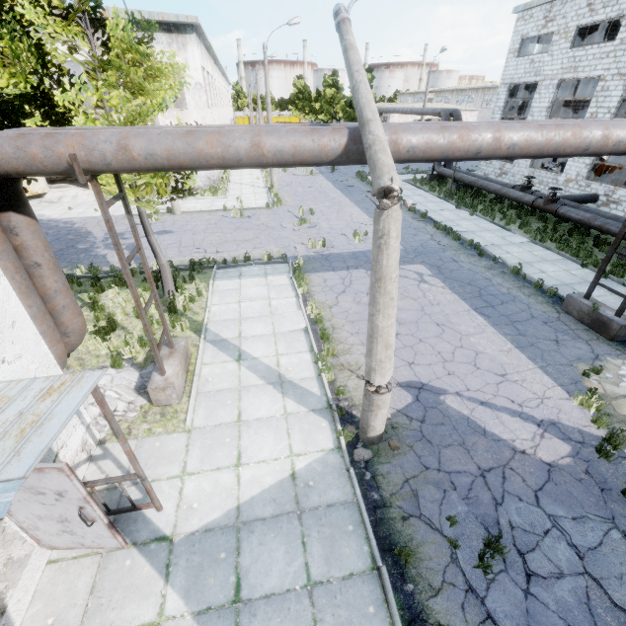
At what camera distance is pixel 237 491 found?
558 centimetres

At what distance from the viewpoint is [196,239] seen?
52.4 feet

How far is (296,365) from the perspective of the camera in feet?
27.0

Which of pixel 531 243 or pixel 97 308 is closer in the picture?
pixel 97 308

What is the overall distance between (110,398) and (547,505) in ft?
28.4

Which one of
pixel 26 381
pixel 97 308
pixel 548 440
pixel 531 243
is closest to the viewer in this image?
pixel 26 381

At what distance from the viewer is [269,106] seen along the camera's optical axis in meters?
22.1

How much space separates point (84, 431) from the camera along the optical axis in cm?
599

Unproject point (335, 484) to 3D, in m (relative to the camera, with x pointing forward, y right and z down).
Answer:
(5.68, 0.40, 3.07)

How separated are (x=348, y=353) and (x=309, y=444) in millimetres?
2933

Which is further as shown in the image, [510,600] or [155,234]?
[155,234]

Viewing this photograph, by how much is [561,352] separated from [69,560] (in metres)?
11.5

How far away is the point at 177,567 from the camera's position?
4.67 metres

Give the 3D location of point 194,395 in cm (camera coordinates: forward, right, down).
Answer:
(725, -273, 189)

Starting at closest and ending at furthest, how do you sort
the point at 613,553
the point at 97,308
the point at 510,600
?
1. the point at 510,600
2. the point at 613,553
3. the point at 97,308

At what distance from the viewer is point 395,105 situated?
47049mm

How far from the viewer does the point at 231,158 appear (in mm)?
4816

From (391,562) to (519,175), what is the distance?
2750cm

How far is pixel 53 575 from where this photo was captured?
4.60m

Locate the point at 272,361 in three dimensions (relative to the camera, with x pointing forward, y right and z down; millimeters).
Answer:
(8372, -1087, 1291)

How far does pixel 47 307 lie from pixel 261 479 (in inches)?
219

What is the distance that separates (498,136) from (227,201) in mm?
19623

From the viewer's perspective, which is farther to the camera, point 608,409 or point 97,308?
point 97,308
